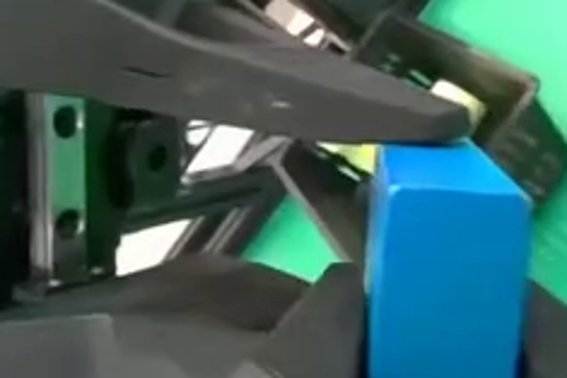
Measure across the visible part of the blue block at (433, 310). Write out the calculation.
Physical size: about 1.5 cm
Opposite edges: (369, 308), (523, 315)
Size in pixels = sqrt((523 - 369)^2 + (315 - 308)^2) = 154 px
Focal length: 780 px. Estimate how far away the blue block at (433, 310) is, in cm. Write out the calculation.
Distance from the camera = focal length * physical size / size in pixels = 780 * 1.5 / 154 = 7.6 cm
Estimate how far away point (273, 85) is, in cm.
12.1
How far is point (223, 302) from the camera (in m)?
0.146
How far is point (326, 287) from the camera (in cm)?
9.5
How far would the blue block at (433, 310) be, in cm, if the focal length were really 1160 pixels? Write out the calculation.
Distance from the camera = focal length * physical size / size in pixels = 1160 * 1.5 / 154 = 11.3 cm
